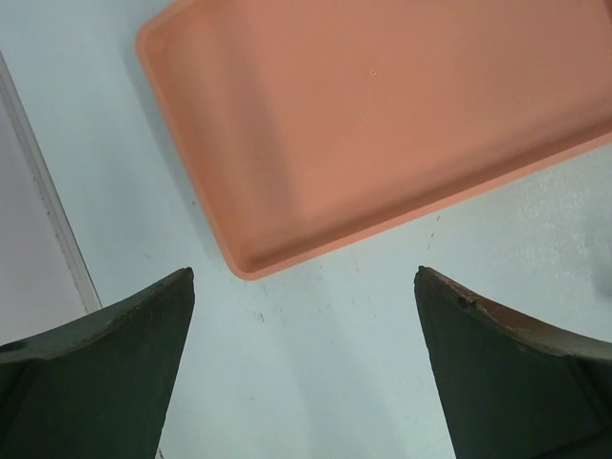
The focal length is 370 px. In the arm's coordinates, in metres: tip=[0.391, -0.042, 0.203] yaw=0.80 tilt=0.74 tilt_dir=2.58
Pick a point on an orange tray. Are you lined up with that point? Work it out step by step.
Orange tray: at (382, 115)
Where the gripper would land if lowered vertically: (342, 220)
Offset right in the image ≈ 0.032 m
Offset up in the image ≈ 0.084 m
Image right, in the arm's axes = (cos(yaw), sin(yaw)) = (cos(0.80), sin(0.80)) = (0.697, 0.717)
Image up, in the arm's axes = (-sin(yaw), cos(yaw)) = (-0.717, 0.697)
Move = offset right * image right + offset up * image up = 0.032 * (0.697, 0.717) + 0.084 * (-0.717, 0.697) = (-0.038, 0.081) m
Target = tip + move = (0.391, -0.042) + (-0.038, 0.081) = (0.353, 0.039) m
Distance to move = sqrt((-0.038)^2 + 0.081^2) = 0.089 m
Lined up (within 0.02 m)? 0.089 >= 0.02, so no
